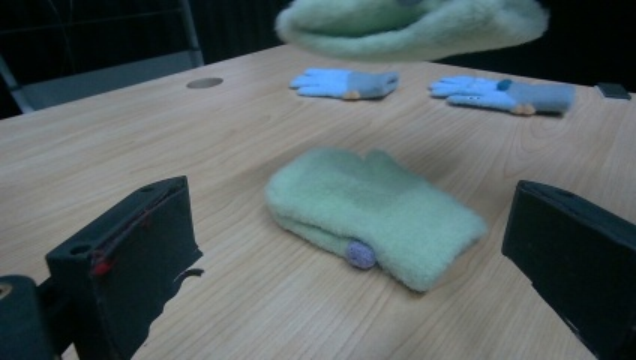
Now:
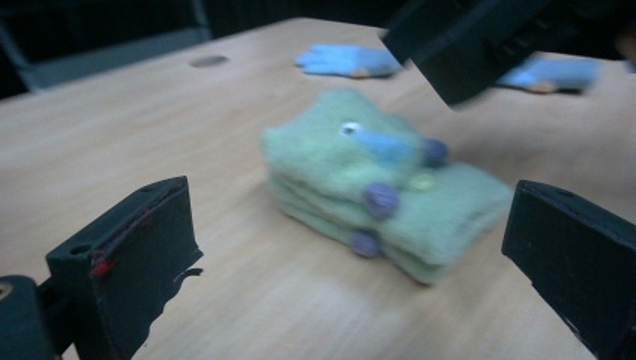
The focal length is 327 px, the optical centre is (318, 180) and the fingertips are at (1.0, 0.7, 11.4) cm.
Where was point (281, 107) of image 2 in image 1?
[277, 127]
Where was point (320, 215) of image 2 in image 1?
[317, 229]
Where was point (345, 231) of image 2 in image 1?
[343, 245]
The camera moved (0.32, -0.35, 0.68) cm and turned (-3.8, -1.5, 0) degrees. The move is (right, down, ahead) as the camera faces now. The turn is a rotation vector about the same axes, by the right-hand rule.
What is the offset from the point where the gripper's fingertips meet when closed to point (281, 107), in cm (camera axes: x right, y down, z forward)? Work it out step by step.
Same point in image 1: (277, 127)
Lens distortion: small
With the camera's turn undone = (277, 127) rotated by (3.8, 1.5, 0) degrees = (285, 105)
Parallax in x = 285 - 281 = 4 px, too small to triangulate
Estimated depth: about 30.7 cm
Right of the camera = (x - centre x) * depth / focal length = (281 - 318) * 30.7 / 327 = -3.5 cm
Down from the camera = (y - centre y) * depth / focal length = (107 - 180) * 30.7 / 327 = -6.9 cm
From the fingertips = (right, down, depth) - fingertips = (-3.5, -6.9, 30.7) - (1.0, 0.7, 11.4) = (-4.5, -7.6, 19.3) cm
Would the fingertips close on that exact spot? no
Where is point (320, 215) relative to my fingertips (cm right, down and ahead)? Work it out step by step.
Same point in image 1: (317, 229)
Lens distortion: small
With the camera's turn undone = (317, 229) rotated by (3.8, 1.5, 0) degrees = (326, 207)
Parallax in y = 207 - 215 = -8 px, too small to triangulate
Estimated depth: about 17.1 cm
Right of the camera = (x - centre x) * depth / focal length = (320 - 318) * 17.1 / 327 = 0.1 cm
Down from the camera = (y - centre y) * depth / focal length = (215 - 180) * 17.1 / 327 = 1.8 cm
From the fingertips = (right, down, depth) - fingertips = (0.1, 1.8, 17.1) - (1.0, 0.7, 11.4) = (-0.9, 1.1, 5.7) cm
Would the fingertips close on that exact spot? no
